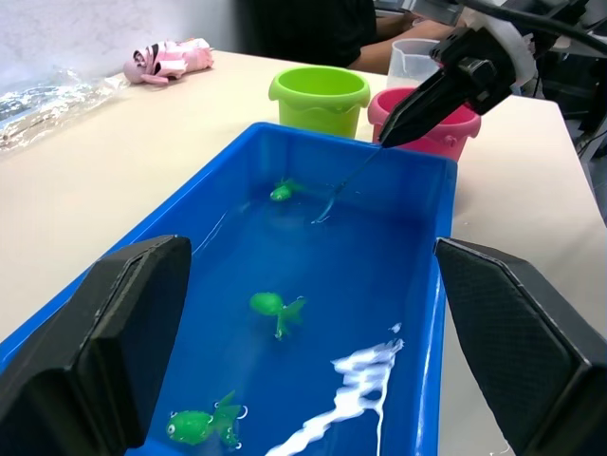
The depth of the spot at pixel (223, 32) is 0.956 metres.
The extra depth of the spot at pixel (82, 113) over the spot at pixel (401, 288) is 0.284 metres.
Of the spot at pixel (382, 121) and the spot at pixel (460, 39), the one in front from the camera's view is the spot at pixel (460, 39).
